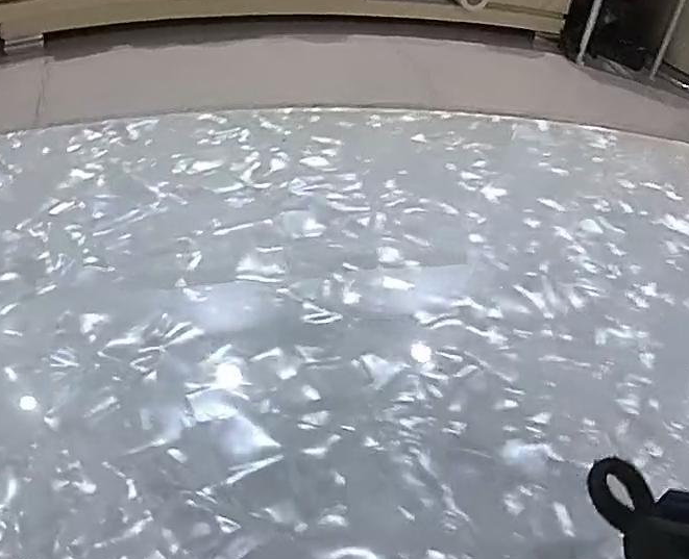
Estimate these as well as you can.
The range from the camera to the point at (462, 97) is 128.0 cm.
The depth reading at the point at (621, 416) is 21.5 cm.
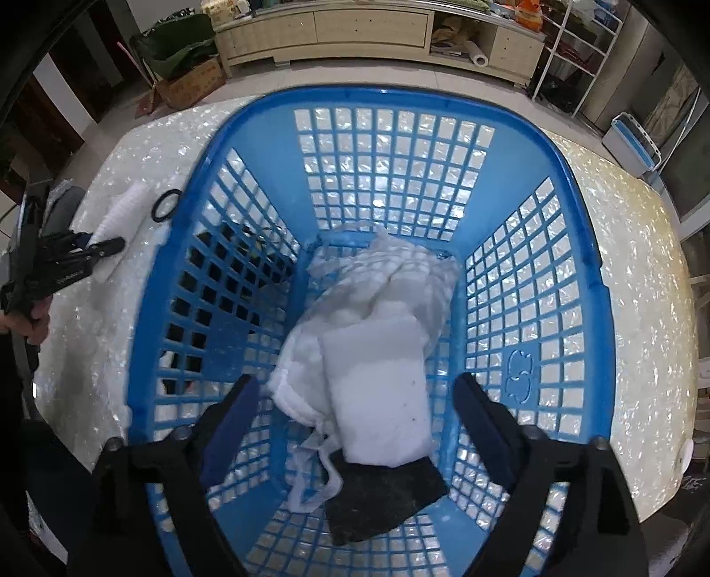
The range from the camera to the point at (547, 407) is 9.9 cm.
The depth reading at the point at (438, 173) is 15.1 cm.
